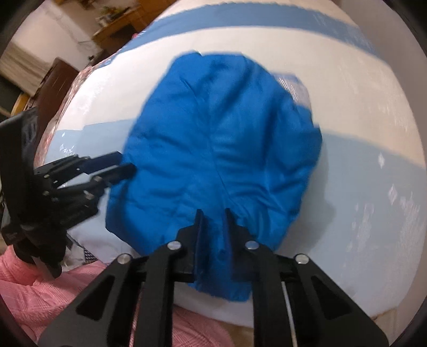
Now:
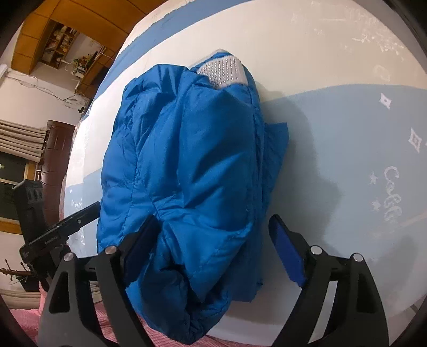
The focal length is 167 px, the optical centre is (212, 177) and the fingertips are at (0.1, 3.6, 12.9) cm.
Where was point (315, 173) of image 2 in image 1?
[323, 195]
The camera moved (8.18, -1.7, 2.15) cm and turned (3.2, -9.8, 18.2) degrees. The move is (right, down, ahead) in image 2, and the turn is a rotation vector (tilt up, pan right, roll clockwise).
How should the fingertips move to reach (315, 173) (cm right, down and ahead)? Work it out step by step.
Match in image 1: (323, 195)
Lens distortion: too large to triangulate
Depth ≈ 14.1 cm
Right of the camera ≈ 10.1 cm
Down from the camera ≈ -0.4 cm
Offset = (right, down, depth) - fingertips = (10.1, -0.4, 14.1) - (0.1, 3.6, 12.9) = (10.0, -4.0, 1.2) cm
Would closing now pinch that exact spot? no
